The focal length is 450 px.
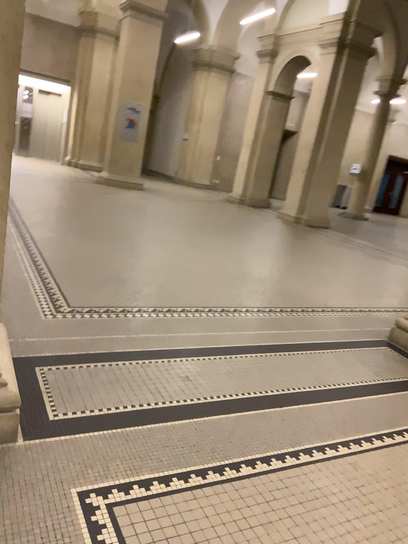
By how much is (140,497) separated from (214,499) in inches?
10.8

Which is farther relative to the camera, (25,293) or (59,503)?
(25,293)

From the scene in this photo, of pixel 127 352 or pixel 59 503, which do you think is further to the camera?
pixel 127 352

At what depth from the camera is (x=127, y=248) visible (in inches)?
196

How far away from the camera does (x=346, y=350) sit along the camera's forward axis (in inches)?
134

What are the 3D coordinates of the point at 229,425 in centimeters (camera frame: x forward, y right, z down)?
(216, 13, 76)

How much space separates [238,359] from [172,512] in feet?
4.56

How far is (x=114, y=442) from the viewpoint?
187 cm

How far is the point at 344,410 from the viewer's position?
2.49 metres

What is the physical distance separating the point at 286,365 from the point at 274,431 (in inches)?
32.1

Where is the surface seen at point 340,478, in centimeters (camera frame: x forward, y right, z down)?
(194, 58, 91)

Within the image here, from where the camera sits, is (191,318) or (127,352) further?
(191,318)

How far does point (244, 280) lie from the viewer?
4680 millimetres

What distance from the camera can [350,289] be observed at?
497cm

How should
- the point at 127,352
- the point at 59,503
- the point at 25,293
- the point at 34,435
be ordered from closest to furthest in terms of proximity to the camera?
the point at 59,503
the point at 34,435
the point at 127,352
the point at 25,293

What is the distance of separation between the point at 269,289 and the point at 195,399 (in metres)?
2.37

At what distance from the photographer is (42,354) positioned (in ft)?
8.05

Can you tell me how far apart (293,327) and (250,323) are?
0.36m

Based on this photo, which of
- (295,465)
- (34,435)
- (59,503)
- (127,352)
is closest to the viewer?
(59,503)

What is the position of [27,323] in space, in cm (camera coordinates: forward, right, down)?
(280, -109, 35)

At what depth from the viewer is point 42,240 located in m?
4.68

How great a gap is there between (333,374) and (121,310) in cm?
154

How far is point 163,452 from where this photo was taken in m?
1.87
